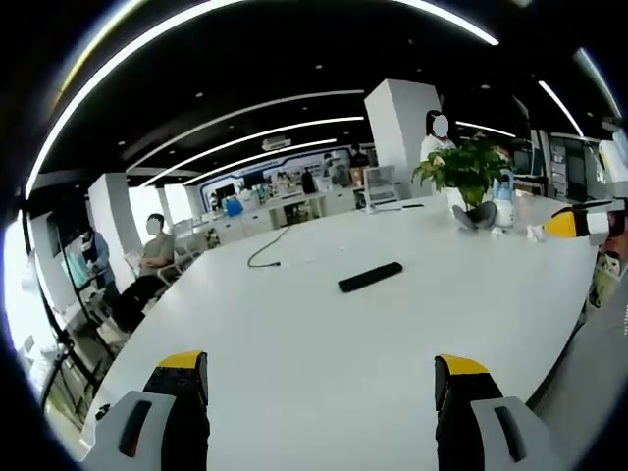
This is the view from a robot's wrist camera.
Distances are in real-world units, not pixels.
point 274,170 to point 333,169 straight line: 97.1 in
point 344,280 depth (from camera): 17.8 in
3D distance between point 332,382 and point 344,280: 9.8 in
